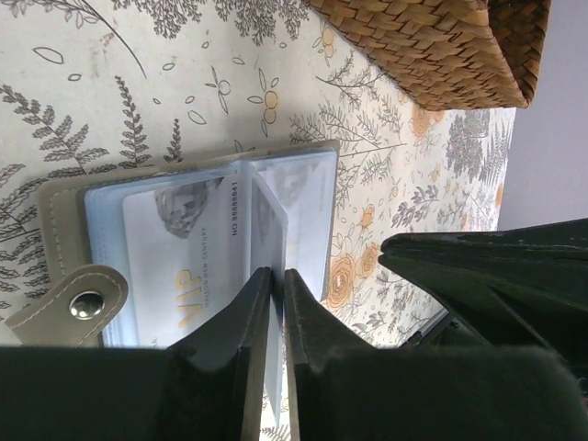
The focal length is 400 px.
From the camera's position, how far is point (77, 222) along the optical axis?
0.136 meters

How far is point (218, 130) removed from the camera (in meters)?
0.179

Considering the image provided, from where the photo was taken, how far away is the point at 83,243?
0.456ft

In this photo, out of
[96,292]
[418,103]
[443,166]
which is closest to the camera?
[96,292]

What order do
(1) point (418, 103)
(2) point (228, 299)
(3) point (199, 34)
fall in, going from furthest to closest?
(1) point (418, 103) > (2) point (228, 299) > (3) point (199, 34)

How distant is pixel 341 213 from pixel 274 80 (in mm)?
109

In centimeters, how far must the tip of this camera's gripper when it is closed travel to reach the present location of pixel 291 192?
6.5

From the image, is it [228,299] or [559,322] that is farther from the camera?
[228,299]

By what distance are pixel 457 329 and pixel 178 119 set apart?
45.2 cm

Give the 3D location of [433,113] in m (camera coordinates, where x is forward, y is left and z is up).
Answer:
(0.370, -0.129, 0.099)

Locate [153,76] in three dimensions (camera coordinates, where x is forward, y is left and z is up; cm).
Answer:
(15.0, 5.4, 5.5)

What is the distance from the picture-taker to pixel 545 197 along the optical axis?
664 mm

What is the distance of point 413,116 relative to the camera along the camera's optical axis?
0.338 metres

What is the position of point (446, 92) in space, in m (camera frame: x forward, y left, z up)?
(0.292, -0.112, 0.094)

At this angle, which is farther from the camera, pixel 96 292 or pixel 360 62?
pixel 360 62

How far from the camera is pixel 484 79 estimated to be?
0.263 meters

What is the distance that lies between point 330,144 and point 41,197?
0.545ft

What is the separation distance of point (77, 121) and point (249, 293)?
3.31 inches

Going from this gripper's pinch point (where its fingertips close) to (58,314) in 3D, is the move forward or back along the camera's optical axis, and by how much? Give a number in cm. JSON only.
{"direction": "back", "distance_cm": 2.3}

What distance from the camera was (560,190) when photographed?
2.127ft

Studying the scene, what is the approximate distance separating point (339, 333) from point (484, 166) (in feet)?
1.744

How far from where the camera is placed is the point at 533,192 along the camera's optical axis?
0.673 meters

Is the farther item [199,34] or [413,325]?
[413,325]

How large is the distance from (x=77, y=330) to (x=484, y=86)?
0.281 m

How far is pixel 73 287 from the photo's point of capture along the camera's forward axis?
12.8cm

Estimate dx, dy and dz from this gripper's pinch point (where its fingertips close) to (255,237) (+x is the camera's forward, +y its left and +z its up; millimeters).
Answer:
(25, 11, 13)

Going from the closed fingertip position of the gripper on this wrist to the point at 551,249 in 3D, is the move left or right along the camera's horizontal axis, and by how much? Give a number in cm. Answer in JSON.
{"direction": "right", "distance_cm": 9.3}
